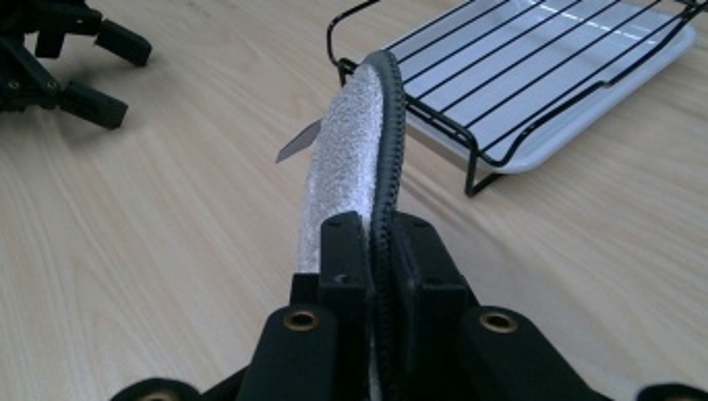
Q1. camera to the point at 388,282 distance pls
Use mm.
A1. ~91 mm

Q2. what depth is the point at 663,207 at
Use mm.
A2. ~236 mm

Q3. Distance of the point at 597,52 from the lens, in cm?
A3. ~30.8 cm

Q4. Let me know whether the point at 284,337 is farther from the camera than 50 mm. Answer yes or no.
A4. yes

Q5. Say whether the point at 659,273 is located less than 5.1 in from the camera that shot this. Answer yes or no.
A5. no

